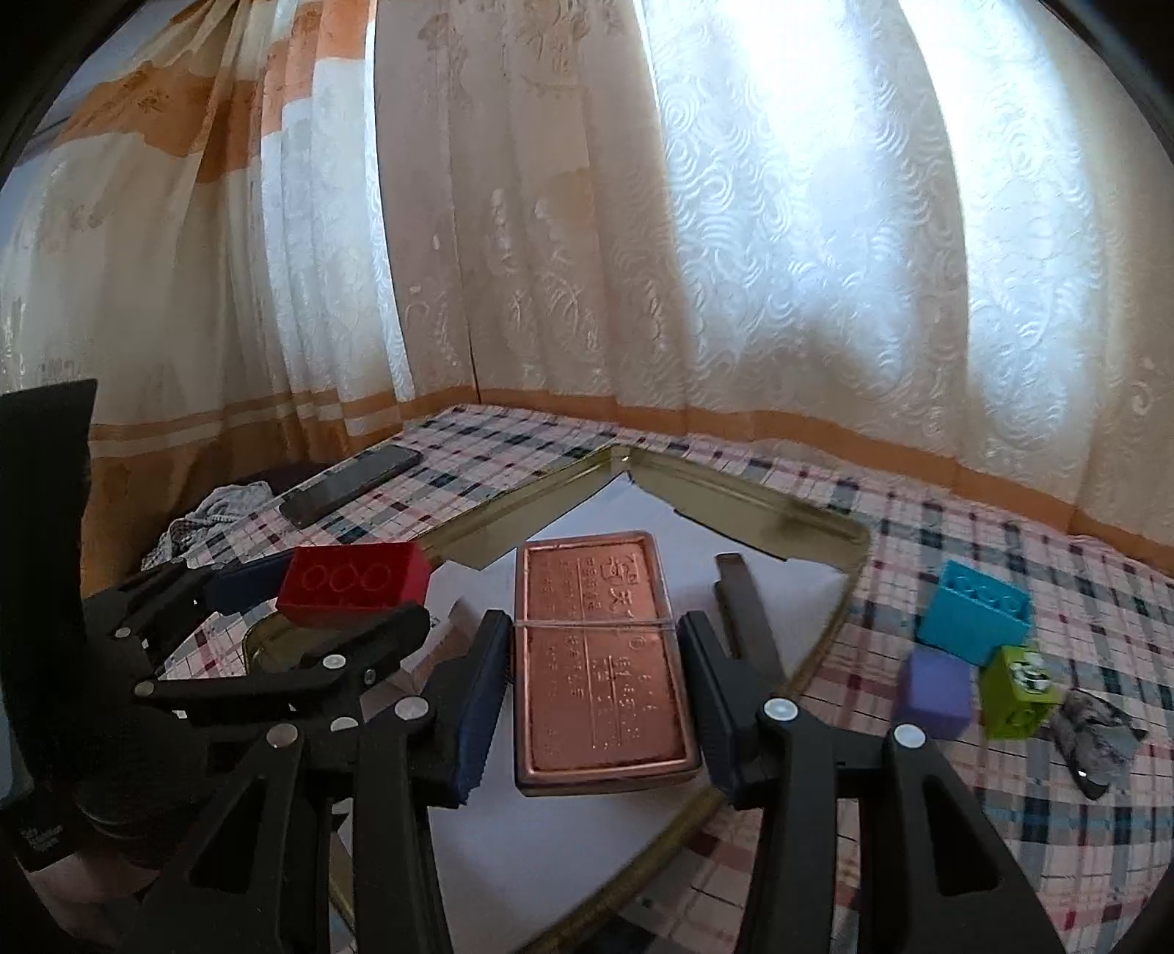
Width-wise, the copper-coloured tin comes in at 4 centimetres.
